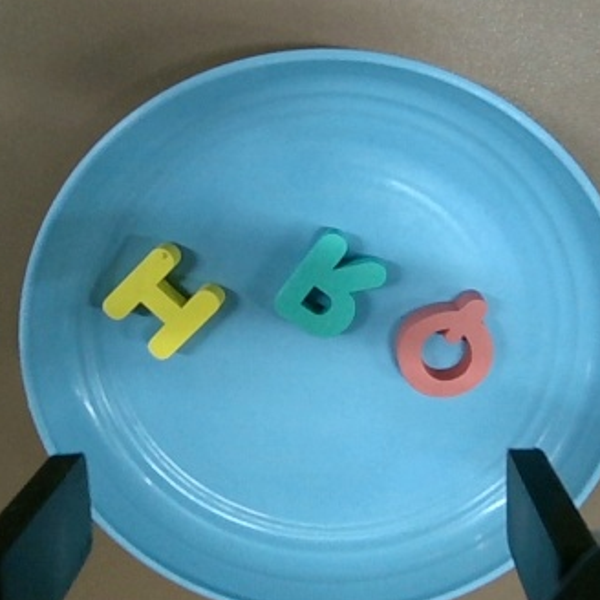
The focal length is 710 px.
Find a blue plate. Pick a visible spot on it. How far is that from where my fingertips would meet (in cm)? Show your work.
Where the fingertips would meet: pixel (299, 459), depth ≈ 16.4 cm
Blue plate: pixel (271, 465), depth ≈ 25.6 cm
Ahead = object depth − fingertip depth = 25.6 − 16.4 = 9.2 cm
Right of the fingertips ≈ -1.6 cm
Down from the fingertips ≈ 3.6 cm
Straight-line distance = √(ahead² + right² + down²) = √(9.2² + (-1.6)² + 3.6²) = 10.0 cm
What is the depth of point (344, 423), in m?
0.253
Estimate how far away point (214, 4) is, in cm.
22.3
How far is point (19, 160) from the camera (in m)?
0.234
